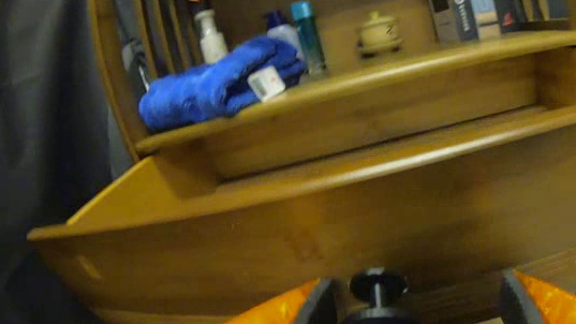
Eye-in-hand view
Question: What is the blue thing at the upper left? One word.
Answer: Towel

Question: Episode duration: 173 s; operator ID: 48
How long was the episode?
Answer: The episode lasted 173 s.

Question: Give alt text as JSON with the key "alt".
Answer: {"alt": "A tilted view of a wooden shelf unit holding a blue towel, bottles and a small lidded pot, with orange-tipped gripper fingers below"}

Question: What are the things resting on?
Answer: They are resting on a wooden shelf.

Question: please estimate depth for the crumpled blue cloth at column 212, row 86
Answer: Around 352 millimetres.

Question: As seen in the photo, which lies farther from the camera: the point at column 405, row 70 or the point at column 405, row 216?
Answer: The point at column 405, row 70 is more distant.

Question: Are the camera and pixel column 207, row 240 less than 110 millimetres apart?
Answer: no

